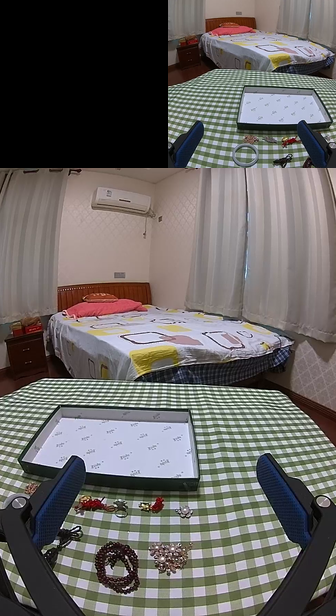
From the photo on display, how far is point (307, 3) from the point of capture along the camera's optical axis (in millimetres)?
1416

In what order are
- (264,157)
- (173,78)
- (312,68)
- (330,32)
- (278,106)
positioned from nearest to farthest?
(264,157) → (278,106) → (312,68) → (330,32) → (173,78)

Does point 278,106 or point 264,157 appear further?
point 278,106

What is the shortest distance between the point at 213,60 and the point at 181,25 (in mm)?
1165

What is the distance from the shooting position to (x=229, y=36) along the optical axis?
1750mm

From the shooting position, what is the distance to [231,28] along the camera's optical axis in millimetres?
2104

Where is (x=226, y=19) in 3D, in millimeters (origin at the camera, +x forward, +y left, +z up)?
(2322, 596, 1534)

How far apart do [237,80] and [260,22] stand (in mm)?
2583

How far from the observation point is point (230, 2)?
7.234 ft

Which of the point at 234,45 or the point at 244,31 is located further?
the point at 244,31

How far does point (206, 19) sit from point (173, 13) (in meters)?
0.778

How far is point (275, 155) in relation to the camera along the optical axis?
252 mm

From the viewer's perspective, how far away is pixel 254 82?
1.992ft

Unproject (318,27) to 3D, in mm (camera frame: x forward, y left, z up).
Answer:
(1468, -1098, 958)

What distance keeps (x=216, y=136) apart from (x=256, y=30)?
9.177ft

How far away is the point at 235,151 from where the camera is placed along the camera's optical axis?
0.853 ft

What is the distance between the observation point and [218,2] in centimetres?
204.7

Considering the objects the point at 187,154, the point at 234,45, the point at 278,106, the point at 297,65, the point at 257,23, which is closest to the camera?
the point at 187,154

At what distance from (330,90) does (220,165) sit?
25.01 inches

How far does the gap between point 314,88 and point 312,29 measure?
1.598 meters

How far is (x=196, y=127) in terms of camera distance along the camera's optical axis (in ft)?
0.293

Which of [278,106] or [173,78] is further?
[173,78]

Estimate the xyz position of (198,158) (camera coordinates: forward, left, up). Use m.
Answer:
(0.228, 0.144, -0.196)
